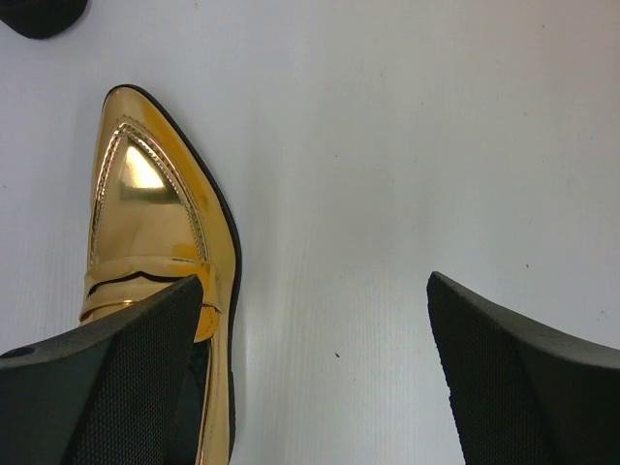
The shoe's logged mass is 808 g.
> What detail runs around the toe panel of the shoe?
A raised, stitched-looking seam curves around the toe panel.
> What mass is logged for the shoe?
808 g
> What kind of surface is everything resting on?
A plain, pale surface with small dark specks
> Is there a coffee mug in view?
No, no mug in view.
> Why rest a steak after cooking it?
So it keeps more of its juices when cut
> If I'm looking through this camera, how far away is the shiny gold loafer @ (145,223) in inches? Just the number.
9.7
